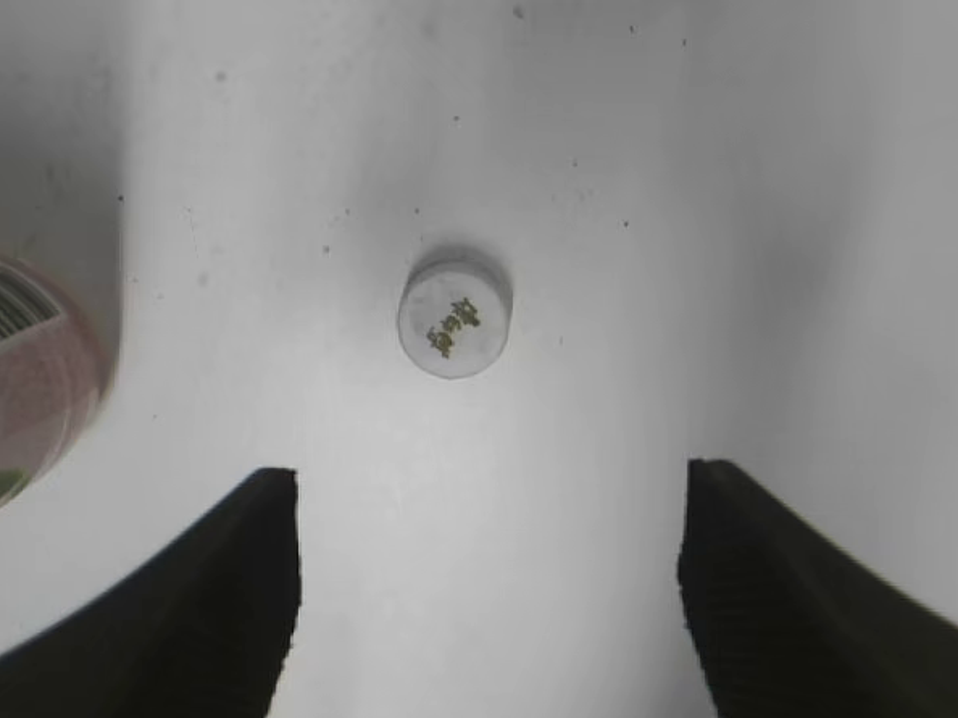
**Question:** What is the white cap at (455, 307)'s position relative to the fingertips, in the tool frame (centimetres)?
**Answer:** Left by 0.9 cm, up by 0.3 cm and forward by 8.6 cm.

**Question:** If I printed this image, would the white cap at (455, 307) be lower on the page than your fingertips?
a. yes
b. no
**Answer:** b

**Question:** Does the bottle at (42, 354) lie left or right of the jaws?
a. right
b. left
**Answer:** b

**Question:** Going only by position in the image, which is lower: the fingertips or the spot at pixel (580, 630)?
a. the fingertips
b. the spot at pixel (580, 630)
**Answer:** b

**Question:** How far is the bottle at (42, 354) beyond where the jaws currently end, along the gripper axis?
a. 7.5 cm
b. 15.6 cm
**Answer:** a

